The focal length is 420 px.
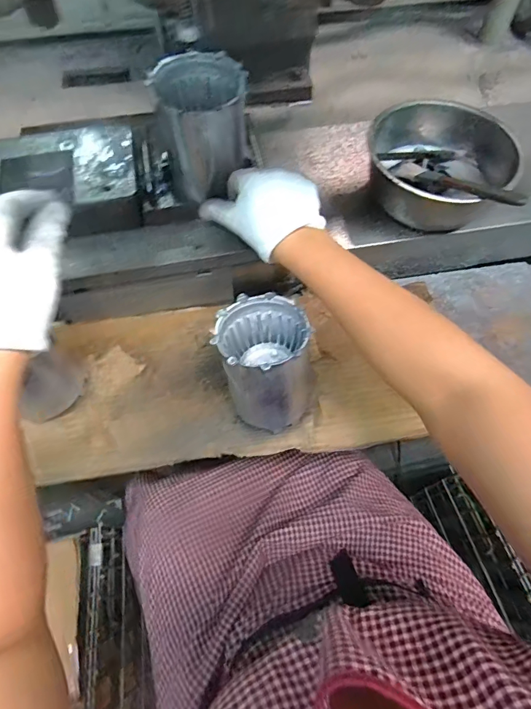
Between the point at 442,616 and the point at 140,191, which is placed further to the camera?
the point at 140,191

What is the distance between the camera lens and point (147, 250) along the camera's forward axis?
49.2 centimetres

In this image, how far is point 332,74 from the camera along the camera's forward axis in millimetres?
915

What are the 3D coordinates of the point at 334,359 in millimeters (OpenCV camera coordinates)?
(85, 6, 522)

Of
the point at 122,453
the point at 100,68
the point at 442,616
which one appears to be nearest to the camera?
the point at 442,616

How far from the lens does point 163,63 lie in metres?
0.42

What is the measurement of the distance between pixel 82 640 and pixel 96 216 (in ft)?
1.99

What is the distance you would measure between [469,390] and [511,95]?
36.16 inches

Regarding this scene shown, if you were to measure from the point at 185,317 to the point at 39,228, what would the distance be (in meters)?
0.25

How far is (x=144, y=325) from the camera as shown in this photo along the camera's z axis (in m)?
0.55

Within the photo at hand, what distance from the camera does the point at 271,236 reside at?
42.3cm

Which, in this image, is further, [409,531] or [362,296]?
[409,531]

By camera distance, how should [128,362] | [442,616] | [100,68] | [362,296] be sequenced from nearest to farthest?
[442,616] → [362,296] → [128,362] → [100,68]

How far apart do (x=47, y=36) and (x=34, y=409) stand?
965 millimetres

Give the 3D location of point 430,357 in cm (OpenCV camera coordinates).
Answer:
(13.3, 0.2, 34.2)

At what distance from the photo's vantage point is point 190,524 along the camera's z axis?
2.022 feet

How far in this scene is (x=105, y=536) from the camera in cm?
76.9

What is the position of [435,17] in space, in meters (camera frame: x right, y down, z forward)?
(0.396, -0.785, 0.987)

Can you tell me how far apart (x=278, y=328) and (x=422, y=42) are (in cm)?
94.5

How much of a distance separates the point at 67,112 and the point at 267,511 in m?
0.90

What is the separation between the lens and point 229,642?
17.98 inches

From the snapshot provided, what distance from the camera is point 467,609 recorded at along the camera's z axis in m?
0.48
